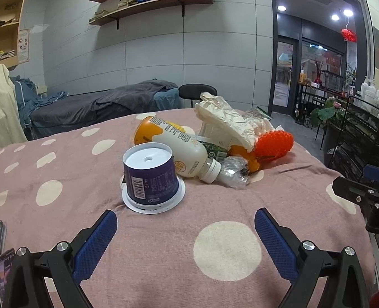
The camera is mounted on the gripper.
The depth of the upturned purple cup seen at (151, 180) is 7.6 inches.
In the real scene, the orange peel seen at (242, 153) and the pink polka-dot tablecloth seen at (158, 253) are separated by 9.0 inches, point to point.
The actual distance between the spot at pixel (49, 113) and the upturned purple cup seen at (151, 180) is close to 60.4 inches.
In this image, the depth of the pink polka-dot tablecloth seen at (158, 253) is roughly 5.9 inches.
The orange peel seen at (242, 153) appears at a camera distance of 12.1 inches.
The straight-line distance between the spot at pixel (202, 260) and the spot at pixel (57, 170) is 14.8 inches.
